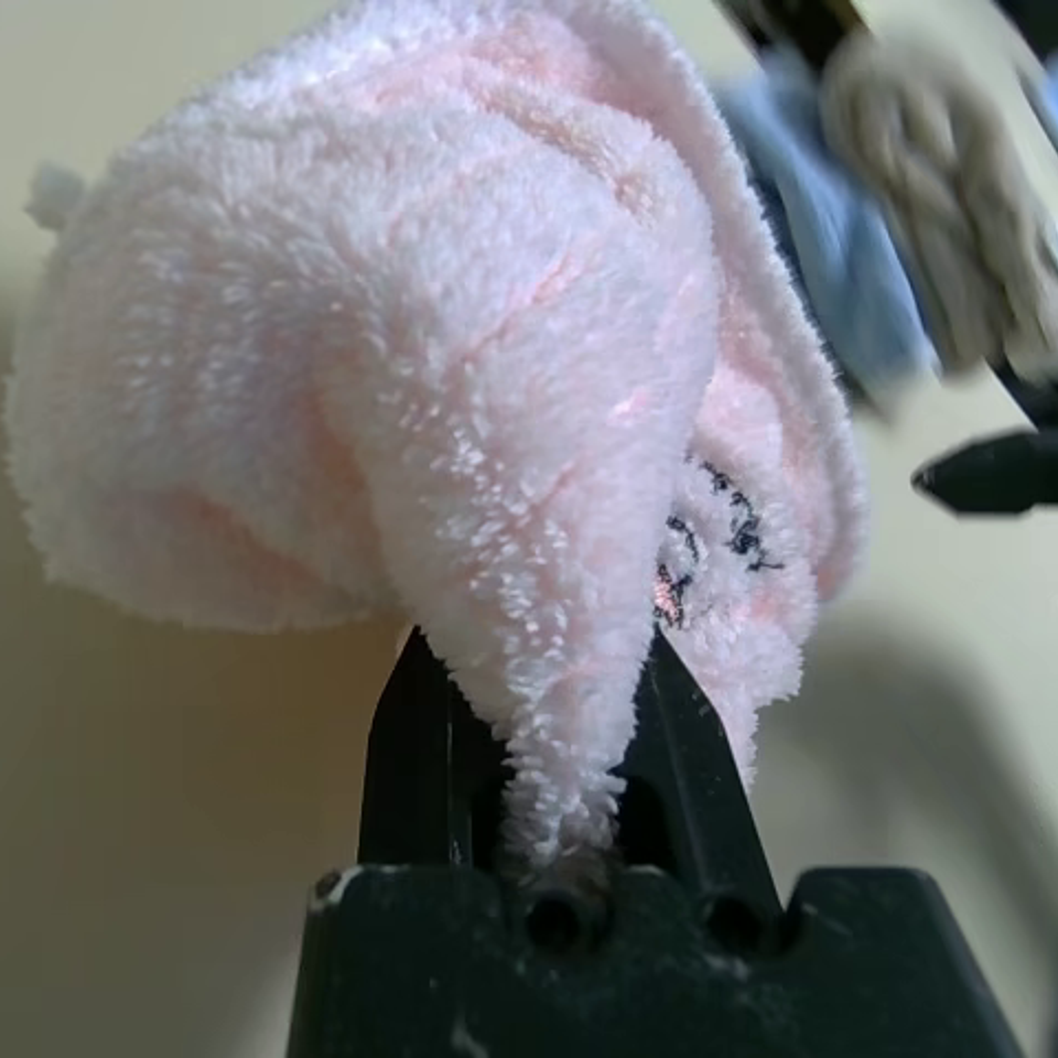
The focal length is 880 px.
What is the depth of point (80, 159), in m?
0.209
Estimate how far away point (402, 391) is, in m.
0.078
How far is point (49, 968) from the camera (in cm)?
13.3
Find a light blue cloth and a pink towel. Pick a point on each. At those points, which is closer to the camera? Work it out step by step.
Light blue cloth: pixel (825, 219), depth ~ 37.3 cm
Pink towel: pixel (424, 329), depth ~ 7.8 cm
Comparison: 7.8 < 37.3
Closer: pink towel
